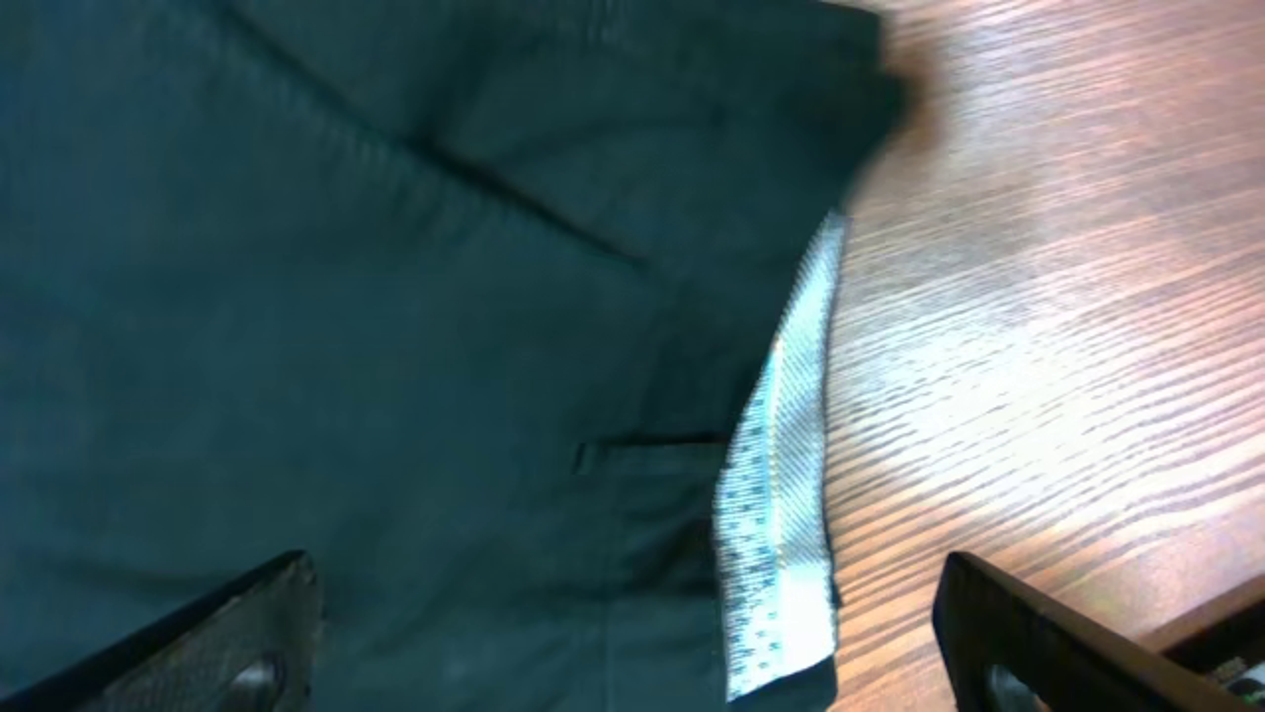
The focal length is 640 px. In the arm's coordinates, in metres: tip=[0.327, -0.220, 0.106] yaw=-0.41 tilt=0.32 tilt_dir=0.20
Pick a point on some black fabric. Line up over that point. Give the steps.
Black fabric: at (398, 297)
Spot straight below the gripper: (532, 365)
Offset right in the picture ≈ -0.039 m
Offset up in the picture ≈ 0.024 m
Picture right, in the arm's axes = (cos(yaw), sin(yaw)) = (cos(-0.41), sin(-0.41)) = (0.917, -0.399)
Picture up, in the arm's axes = (-sin(yaw), cos(yaw)) = (0.399, 0.917)
Move = offset right × picture right + offset up × picture up = -0.039 × (0.917, -0.399) + 0.024 × (0.399, 0.917) = (-0.026, 0.038) m
Goal = tip + move = (0.327, -0.220) + (-0.026, 0.038) = (0.301, -0.182) m
Length of the move = √((-0.026)² + 0.038²) = 0.046 m
Lined up to begin with (within 0.02 m)? 0.046 ≥ 0.02, so no
